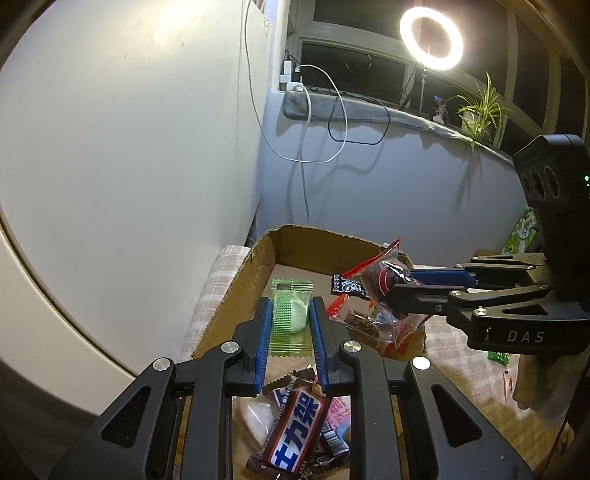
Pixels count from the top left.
From the viewpoint of this photo, point [278, 315] is 0.117 metres away.
From the viewpoint of this photo, point [377, 346] is 0.187 metres away.
From the viewpoint of this photo, point [244, 305] is 0.210 metres away.
From the viewpoint of this photo, point [249, 150] is 0.441 metres away.
From the viewpoint of this photo, point [256, 132] is 0.473 metres away.
From the viewpoint of this photo, point [374, 420] is 0.044 metres away.
From where the picture was taken, point [393, 135] is about 0.554 metres away.
The distance separating point [278, 315] and point [249, 150] is roughly 0.408 metres.
